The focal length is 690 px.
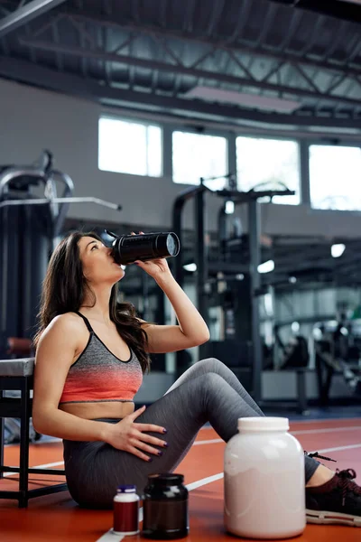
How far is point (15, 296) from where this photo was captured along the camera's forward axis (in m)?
6.91

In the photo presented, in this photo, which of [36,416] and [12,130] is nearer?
[36,416]

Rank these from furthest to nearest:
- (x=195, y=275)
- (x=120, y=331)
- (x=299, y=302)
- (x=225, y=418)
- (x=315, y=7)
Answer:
1. (x=299, y=302)
2. (x=195, y=275)
3. (x=315, y=7)
4. (x=120, y=331)
5. (x=225, y=418)

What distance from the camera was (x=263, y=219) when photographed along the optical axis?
9602 millimetres

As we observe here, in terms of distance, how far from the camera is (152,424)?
2070 millimetres

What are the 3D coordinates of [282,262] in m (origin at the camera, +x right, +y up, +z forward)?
(1.62, 0.14, 11.04)

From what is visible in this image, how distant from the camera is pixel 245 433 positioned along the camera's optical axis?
6.26 ft

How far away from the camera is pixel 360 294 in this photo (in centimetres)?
1122

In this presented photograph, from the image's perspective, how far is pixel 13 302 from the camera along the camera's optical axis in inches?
272

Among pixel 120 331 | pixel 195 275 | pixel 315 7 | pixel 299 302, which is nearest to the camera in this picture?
pixel 120 331

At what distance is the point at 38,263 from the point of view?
6980 millimetres

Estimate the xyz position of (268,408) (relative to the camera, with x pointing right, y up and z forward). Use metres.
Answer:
(0.94, -1.48, 7.43)

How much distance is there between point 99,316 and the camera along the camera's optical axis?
2393 millimetres

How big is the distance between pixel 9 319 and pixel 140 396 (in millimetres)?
2509

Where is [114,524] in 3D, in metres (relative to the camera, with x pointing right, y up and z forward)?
(-0.18, -0.71, 1.93)

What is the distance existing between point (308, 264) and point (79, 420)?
728 cm

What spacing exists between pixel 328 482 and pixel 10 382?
1150 mm

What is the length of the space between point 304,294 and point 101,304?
9383 millimetres

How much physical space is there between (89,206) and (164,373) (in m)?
2.41

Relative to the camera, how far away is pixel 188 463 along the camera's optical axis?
11.6 feet

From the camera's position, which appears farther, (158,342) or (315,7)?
(315,7)

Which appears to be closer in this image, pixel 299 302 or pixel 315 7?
pixel 315 7

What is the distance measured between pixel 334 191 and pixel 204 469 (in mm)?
7453
